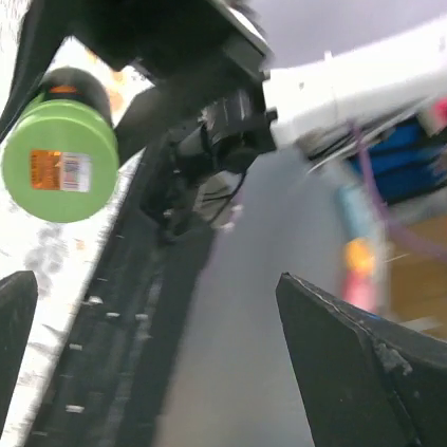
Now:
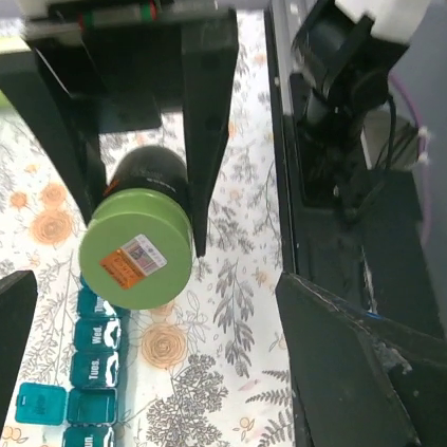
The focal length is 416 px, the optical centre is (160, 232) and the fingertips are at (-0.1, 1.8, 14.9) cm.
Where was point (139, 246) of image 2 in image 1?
[78, 163]
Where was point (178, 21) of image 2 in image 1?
[236, 27]
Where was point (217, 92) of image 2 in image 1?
[208, 97]
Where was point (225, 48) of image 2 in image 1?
[251, 76]
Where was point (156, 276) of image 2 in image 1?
[68, 196]
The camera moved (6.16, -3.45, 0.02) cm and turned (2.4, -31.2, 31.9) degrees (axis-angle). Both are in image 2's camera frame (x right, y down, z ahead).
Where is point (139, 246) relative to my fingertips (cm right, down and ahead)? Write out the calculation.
In image 1: (78, 163)
Lens distortion: small
Corrected for the turn = (78, 163) rotated by (-2.4, 31.2, -31.9) degrees = (279, 170)
Disparity in x = 279 - 139 = 140 px
Pixels from centre = 279 - 160 = 119 px
Depth = (focal length * move right - pixels from centre * move ahead) / disparity = (416 * 6.16 - 119 * 0.02) / 140 = (2562.56 - 2.38) / 140 = 2560.18 / 140 = 18.3 cm
Right of the camera = (x - centre x) * depth / focal length = (139 - 160) * 18.3 / 416 = -0.9 cm
Down from the camera = (y - centre y) * depth / focal length = (246 - 232) * 18.3 / 416 = 0.6 cm
From the fingertips = (right, down, depth) - fingertips = (-0.9, 0.6, 18.3) - (-0.1, 1.8, 14.9) = (-0.8, -1.2, 3.4) cm
Between the fingers? no
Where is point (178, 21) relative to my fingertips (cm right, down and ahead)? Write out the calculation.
In image 1: (236, 27)
Lens distortion: small
Corrected for the turn = (236, 27) rotated by (-2.4, 31.2, -31.9) degrees = (349, -68)
Disparity in x = 349 - 178 = 171 px
Pixels from centre = 349 - 160 = 189 px
Depth = (focal length * move right - pixels from centre * move ahead) / disparity = (416 * 6.16 - 189 * 0.02) / 171 = (2562.56 - 3.78) / 171 = 2558.78 / 171 = 15.0 cm
Right of the camera = (x - centre x) * depth / focal length = (178 - 160) * 15.0 / 416 = 0.6 cm
Down from the camera = (y - centre y) * depth / focal length = (21 - 232) * 15.0 / 416 = -7.6 cm
From the fingertips = (right, down, depth) - fingertips = (0.6, -7.6, 15.0) - (-0.1, 1.8, 14.9) = (0.7, -9.4, 0.1) cm
Between the fingers? no
